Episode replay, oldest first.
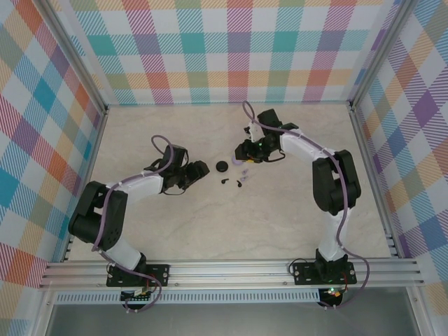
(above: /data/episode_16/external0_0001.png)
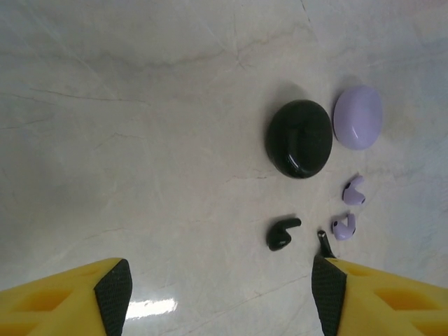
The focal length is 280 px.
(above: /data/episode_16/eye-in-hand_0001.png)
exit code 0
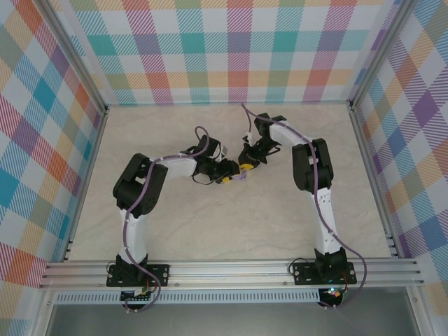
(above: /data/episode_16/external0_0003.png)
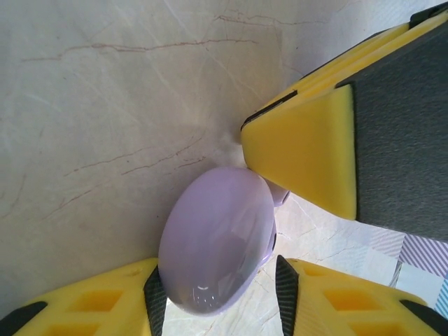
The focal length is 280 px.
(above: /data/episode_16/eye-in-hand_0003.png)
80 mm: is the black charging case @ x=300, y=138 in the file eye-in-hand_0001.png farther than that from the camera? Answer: yes
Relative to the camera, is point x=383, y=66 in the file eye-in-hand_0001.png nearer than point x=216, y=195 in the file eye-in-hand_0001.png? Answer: no
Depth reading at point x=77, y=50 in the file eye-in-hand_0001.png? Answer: 105 mm
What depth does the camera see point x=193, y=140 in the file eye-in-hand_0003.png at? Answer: 90 mm
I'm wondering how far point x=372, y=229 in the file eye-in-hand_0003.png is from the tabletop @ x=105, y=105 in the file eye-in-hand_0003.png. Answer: 327 mm
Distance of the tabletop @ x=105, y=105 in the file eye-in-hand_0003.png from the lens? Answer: 67 mm
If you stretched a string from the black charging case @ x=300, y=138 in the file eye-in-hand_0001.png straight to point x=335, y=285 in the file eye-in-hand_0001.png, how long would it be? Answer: 98 mm
